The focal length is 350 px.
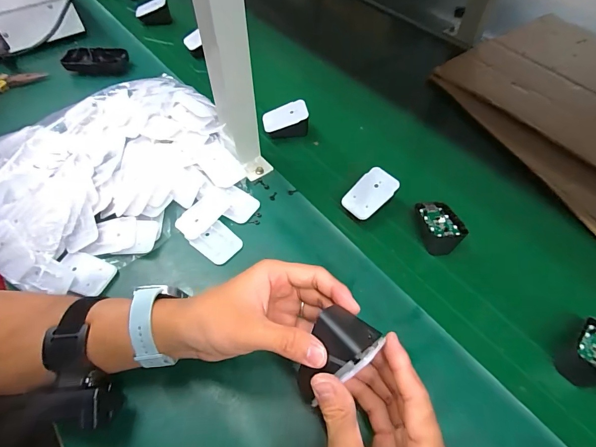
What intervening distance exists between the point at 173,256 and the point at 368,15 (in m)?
0.744

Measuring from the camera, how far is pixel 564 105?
0.552 metres

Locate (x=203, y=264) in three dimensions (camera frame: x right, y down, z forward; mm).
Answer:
(-111, 48, 407)

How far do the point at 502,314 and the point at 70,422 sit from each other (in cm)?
44.9

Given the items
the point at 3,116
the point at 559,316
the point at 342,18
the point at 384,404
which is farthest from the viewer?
the point at 342,18

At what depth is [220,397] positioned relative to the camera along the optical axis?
32.9 cm

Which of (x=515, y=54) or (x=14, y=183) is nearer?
(x=14, y=183)

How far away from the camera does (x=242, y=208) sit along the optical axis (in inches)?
17.42

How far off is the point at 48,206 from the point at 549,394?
569 millimetres

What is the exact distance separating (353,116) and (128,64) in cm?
42.5

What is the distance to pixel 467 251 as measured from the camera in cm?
43.6

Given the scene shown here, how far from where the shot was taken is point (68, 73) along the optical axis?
63.0cm

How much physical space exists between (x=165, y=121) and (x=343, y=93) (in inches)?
11.88

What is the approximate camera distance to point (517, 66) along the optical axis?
0.601 metres

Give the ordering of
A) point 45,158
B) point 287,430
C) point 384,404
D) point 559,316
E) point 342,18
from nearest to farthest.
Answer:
point 384,404 < point 287,430 < point 559,316 < point 45,158 < point 342,18

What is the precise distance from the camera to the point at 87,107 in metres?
0.494

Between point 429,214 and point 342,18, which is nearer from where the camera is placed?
point 429,214

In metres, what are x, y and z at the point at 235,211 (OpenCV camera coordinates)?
(-0.081, -0.015, 0.440)

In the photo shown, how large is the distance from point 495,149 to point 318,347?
17.83 inches

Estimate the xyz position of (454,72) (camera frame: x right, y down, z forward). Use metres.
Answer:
(0.285, -0.276, 0.639)

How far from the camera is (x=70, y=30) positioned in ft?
2.241

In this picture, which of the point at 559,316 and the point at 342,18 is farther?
the point at 342,18

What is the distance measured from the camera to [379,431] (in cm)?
26.7
